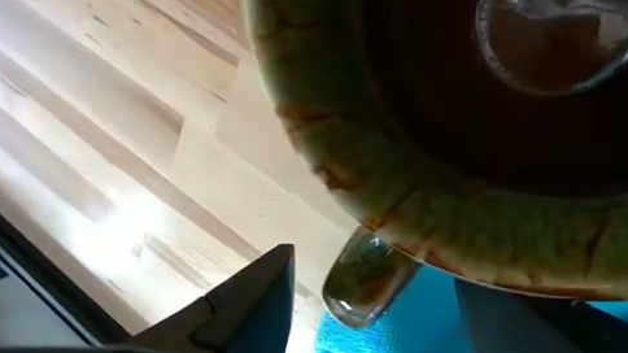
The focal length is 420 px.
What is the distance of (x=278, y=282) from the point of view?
8.6 cm

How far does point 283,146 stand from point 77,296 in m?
0.24

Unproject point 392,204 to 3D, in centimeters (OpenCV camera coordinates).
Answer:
(1.5, 0.5, 7.7)

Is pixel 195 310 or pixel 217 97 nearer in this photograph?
pixel 195 310

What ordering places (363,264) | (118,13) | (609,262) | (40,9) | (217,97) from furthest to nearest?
(40,9) → (118,13) → (217,97) → (363,264) → (609,262)

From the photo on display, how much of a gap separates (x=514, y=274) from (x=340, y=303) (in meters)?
0.04

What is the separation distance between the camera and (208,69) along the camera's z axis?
22.9cm

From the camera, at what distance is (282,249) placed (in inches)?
4.01

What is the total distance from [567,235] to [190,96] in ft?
0.70

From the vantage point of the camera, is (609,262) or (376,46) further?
(376,46)

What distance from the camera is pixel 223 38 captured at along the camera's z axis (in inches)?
8.63

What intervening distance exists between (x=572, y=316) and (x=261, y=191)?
0.18m

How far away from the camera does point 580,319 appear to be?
63mm

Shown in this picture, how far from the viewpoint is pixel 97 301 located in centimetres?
33.6

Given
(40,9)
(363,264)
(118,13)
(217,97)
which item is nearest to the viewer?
(363,264)

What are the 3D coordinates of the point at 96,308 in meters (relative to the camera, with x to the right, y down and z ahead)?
(-0.169, 0.103, 0.335)

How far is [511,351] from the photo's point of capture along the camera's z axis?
0.240 ft

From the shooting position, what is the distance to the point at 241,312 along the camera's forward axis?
70 millimetres

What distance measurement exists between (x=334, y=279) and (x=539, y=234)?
0.04 m

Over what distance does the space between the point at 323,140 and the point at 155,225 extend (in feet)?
0.75

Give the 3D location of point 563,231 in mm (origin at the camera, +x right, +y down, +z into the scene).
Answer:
(41, 9, 66)

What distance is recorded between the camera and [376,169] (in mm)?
83

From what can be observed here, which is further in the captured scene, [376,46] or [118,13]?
[118,13]
